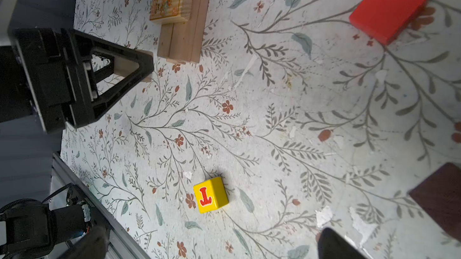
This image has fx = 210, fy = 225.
(1) Along the gripper's forward direction, how far do the fingertips have left to the tower seen at 182,27 (m)? Leave out the unit.
Solution: 0.206
(2) Where's the tower seen at 182,27 relative to the claw, left or right?
Solution: left
